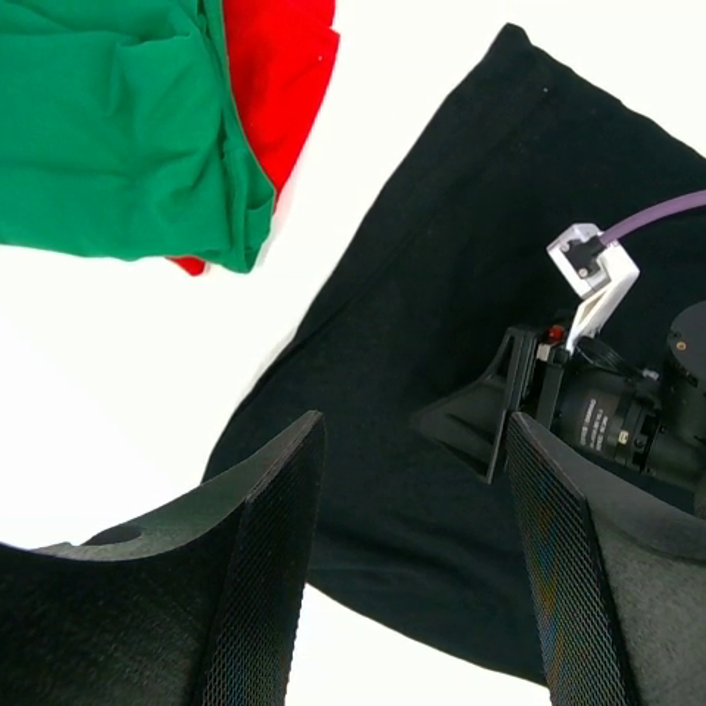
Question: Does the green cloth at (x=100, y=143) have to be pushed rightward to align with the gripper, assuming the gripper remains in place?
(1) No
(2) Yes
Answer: (2) Yes

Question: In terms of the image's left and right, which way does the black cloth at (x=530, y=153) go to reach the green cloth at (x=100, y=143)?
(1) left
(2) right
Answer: (1) left

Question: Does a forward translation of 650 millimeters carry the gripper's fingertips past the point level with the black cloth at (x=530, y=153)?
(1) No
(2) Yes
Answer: (2) Yes

